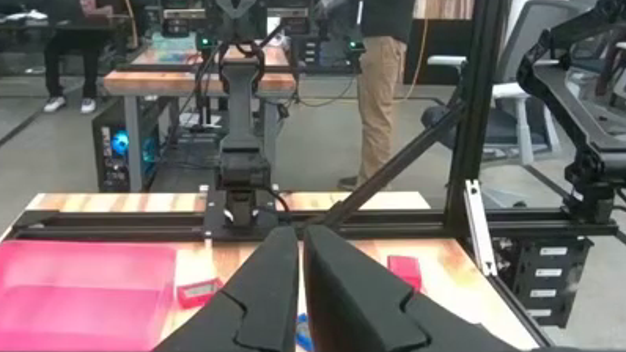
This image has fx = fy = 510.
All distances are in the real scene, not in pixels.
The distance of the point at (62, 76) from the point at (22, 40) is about 47 centimetres.
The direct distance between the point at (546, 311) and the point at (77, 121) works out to 401 centimetres.
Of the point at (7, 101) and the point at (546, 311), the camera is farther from the point at (7, 101).
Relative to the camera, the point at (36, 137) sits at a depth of 369 centimetres.
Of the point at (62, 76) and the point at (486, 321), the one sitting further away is the point at (62, 76).
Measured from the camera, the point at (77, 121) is 410 centimetres away.
